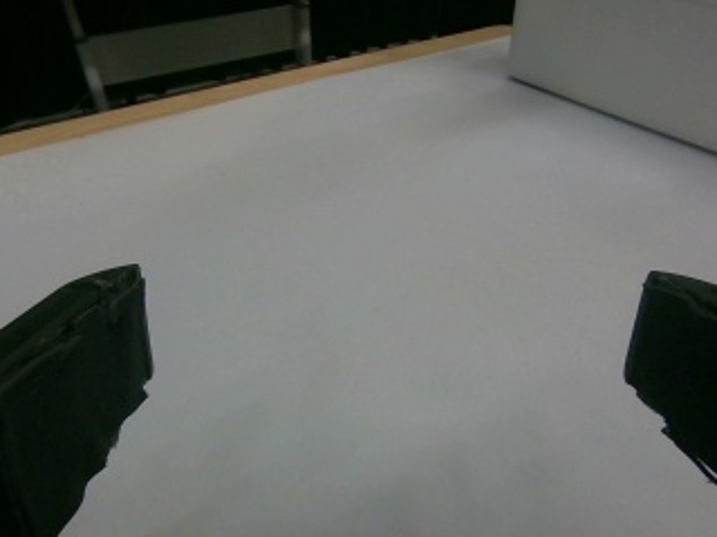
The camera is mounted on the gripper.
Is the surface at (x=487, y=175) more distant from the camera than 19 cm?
yep
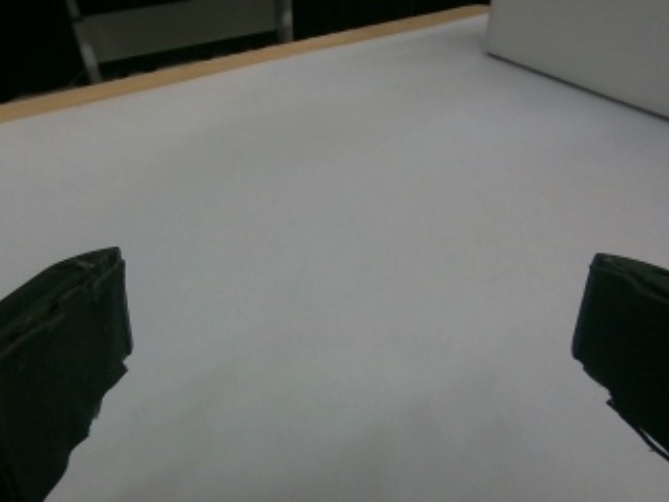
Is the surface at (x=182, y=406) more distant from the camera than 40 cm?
nope
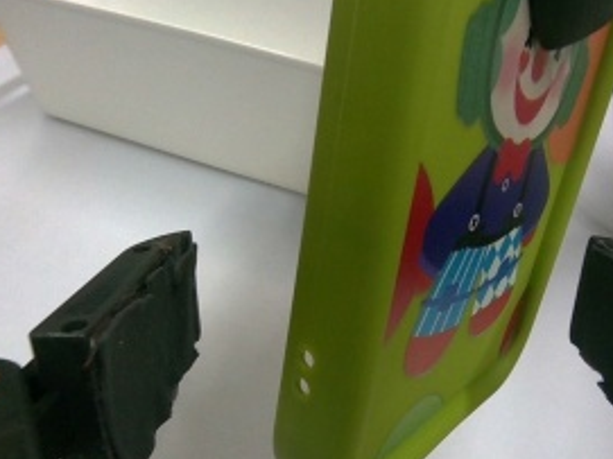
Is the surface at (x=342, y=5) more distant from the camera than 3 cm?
yep
